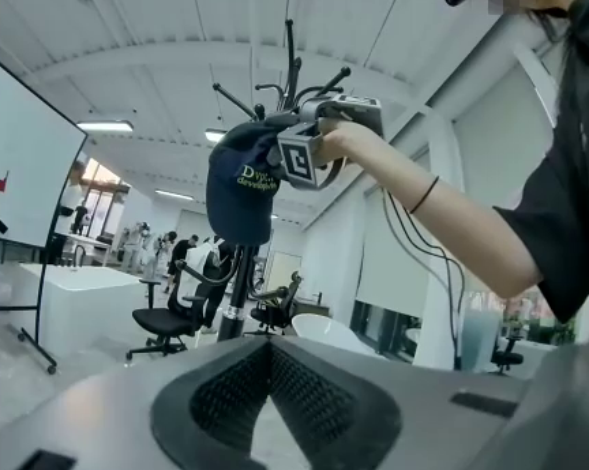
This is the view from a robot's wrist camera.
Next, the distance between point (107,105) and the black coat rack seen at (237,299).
They're about 3.96 m apart.
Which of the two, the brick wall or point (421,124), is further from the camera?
I don't see a brick wall.
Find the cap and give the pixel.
(243,177)
